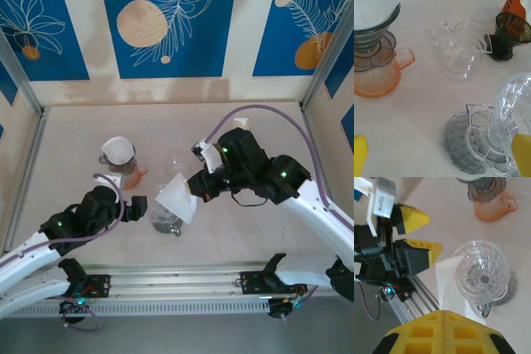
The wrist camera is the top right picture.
**From the end effector's own viewpoint, up or down to point at the grey dripper located at (359, 25)?**
up

**how much to nudge the hand left or right for the grey dripper located at (359, 25)**
left: 3.1 inches

**How far forward of the tool tip is the grey dripper located at (359, 25), along the tool axis?**
3.3 inches

